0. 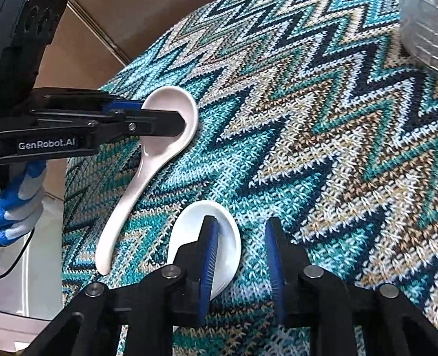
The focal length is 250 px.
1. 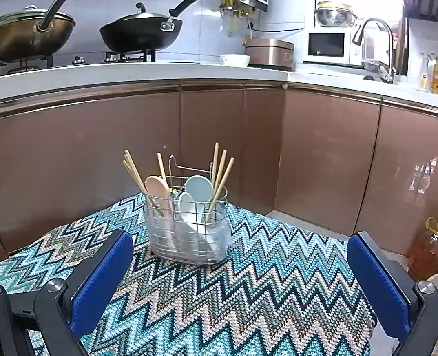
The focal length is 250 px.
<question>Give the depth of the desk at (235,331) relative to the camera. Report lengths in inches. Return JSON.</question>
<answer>{"result_in": 11.7}</answer>
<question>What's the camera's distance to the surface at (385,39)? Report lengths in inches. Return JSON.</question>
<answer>{"result_in": 41.2}</answer>
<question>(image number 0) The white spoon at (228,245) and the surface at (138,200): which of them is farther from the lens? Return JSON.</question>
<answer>{"result": "surface at (138,200)"}</answer>
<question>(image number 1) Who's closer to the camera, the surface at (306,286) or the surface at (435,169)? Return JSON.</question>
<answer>{"result": "surface at (306,286)"}</answer>
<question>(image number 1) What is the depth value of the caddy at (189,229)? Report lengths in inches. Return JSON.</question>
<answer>{"result_in": 15.6}</answer>
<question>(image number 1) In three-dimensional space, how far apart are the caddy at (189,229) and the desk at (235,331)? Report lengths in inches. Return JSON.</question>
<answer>{"result_in": 6.8}</answer>
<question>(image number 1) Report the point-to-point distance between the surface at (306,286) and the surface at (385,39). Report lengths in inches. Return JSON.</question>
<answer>{"result_in": 56.7}</answer>
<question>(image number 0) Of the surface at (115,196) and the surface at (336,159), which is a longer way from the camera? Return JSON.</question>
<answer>{"result": "surface at (115,196)"}</answer>
